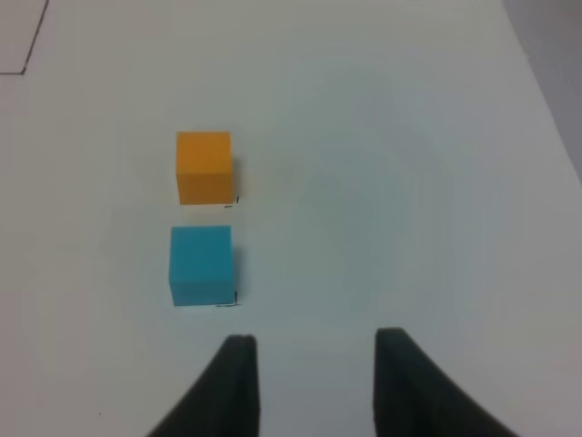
(1) What gripper opening do I need for the blue block?
A. 1.9 centimetres
B. 4.1 centimetres
Solution: B
